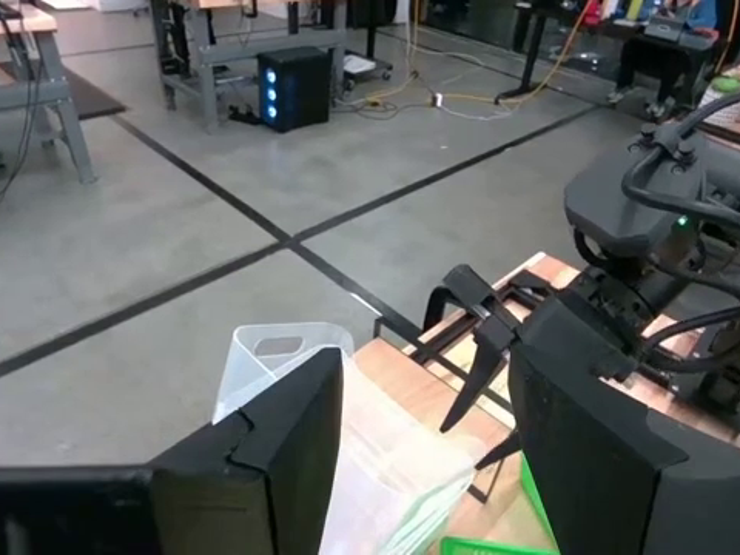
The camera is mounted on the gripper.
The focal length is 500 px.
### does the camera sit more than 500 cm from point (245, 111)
No

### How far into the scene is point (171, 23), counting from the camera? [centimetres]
About 374 cm

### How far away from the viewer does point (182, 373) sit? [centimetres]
About 181 cm

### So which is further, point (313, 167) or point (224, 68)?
Point (224, 68)

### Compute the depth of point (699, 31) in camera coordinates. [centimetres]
About 368 cm

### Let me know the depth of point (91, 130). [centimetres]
About 340 cm

